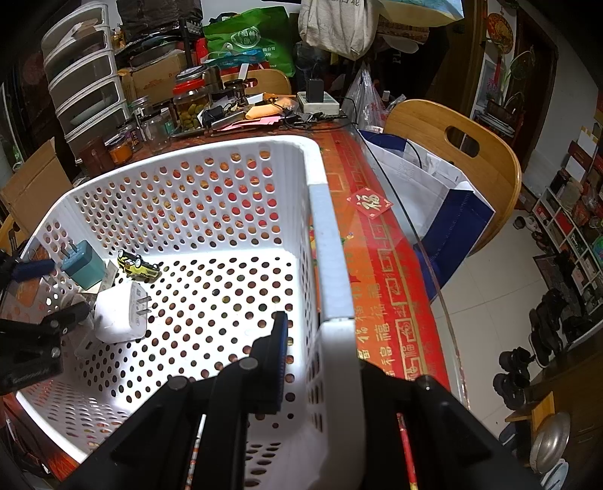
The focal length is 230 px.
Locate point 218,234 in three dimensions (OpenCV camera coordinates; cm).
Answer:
(-8.2, -2.6, 22.3)

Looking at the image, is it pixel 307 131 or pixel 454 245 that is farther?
pixel 307 131

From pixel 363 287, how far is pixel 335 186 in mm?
170

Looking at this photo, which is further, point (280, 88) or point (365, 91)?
point (280, 88)

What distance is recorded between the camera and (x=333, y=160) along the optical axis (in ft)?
1.240

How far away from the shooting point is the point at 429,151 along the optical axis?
449 millimetres

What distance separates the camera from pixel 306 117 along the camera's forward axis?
475mm

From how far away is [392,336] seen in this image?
191 millimetres

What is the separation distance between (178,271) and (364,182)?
287mm

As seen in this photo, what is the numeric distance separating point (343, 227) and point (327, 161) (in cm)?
16.7

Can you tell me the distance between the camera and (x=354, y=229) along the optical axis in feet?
0.893

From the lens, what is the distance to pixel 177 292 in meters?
0.215

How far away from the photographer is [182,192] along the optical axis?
0.183 metres

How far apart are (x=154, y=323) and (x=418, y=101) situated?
67.8 cm

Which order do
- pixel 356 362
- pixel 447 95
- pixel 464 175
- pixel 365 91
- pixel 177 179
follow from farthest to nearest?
pixel 447 95 > pixel 365 91 > pixel 464 175 > pixel 177 179 > pixel 356 362

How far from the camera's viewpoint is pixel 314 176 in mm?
118

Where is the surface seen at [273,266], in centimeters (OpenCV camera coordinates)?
(-2.6, 0.7, 22.8)
